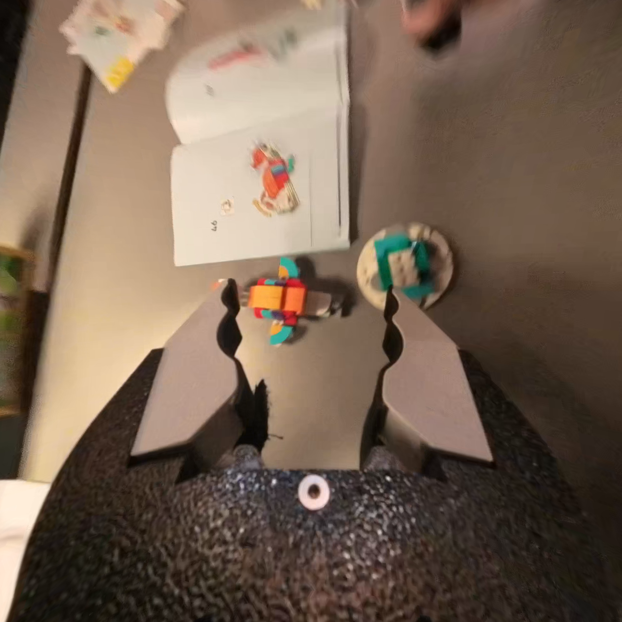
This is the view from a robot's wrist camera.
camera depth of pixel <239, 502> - 0.05m.
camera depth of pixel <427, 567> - 0.04m.
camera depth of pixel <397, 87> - 0.21m.
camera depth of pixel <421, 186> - 0.19m.
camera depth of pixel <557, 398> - 0.15m.
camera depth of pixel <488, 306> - 0.17m.
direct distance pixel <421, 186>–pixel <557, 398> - 0.16m.
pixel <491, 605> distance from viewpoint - 0.04m.
